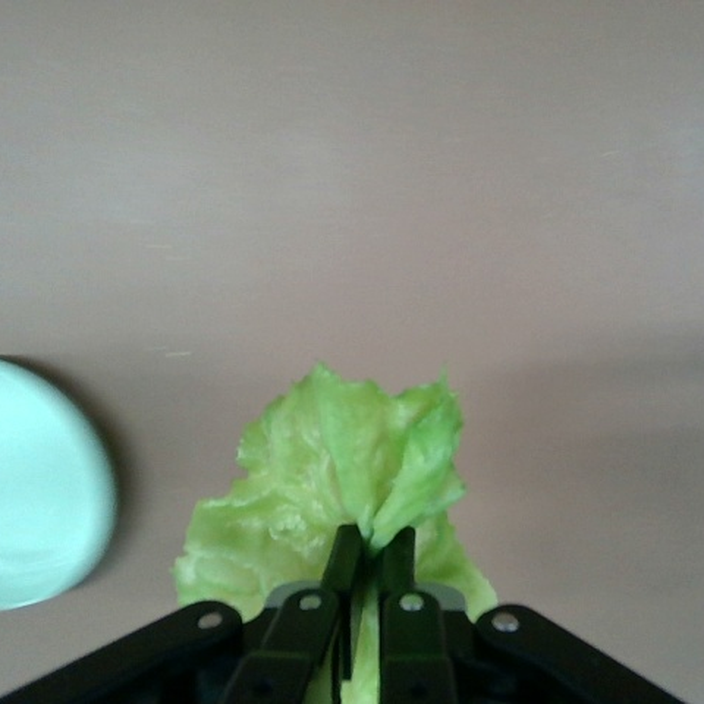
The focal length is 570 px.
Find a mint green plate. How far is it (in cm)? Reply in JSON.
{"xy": [13, 484], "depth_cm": 43.6}
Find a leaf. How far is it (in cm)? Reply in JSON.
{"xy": [335, 490], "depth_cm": 16.7}
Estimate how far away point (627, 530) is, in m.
0.418
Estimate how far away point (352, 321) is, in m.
0.401
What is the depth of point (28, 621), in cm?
46.6
